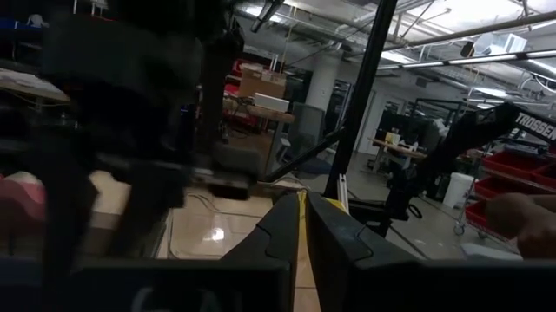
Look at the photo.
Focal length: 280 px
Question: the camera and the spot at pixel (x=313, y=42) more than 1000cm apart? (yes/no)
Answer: No.

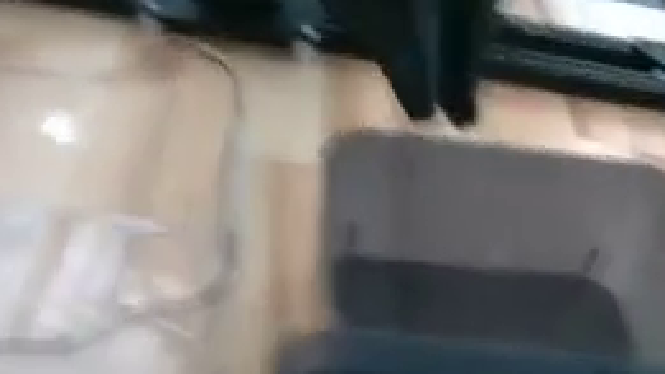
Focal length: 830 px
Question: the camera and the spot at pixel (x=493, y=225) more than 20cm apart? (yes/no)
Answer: Yes.

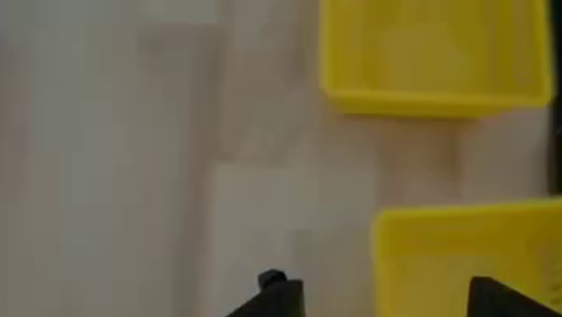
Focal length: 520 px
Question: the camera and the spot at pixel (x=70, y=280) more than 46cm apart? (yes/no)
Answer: No.

